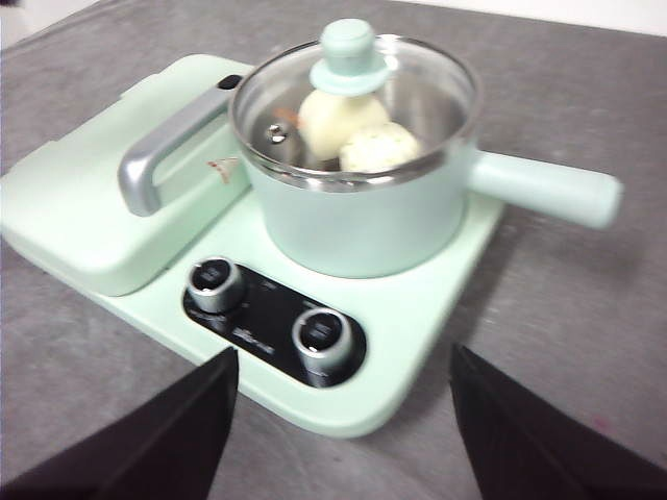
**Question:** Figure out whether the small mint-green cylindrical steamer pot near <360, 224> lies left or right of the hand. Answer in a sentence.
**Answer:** Relative to the end effector, the small mint-green cylindrical steamer pot near <360, 224> falls on the right.

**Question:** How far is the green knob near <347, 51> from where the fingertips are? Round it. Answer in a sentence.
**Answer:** The green knob near <347, 51> is located 20 centimetres from the end effector's fingertips.

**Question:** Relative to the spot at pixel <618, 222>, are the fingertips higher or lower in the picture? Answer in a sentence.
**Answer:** The fingertips are lower in the picture.

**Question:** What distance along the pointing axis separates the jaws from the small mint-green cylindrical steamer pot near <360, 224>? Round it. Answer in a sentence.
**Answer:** Looking down the gripper's axis, the fingertips are behind the small mint-green cylindrical steamer pot near <360, 224> by 16 centimetres.

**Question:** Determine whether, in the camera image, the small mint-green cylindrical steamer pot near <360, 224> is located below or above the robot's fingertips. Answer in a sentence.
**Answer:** The small mint-green cylindrical steamer pot near <360, 224> appears above the robot's fingertips in the camera image.

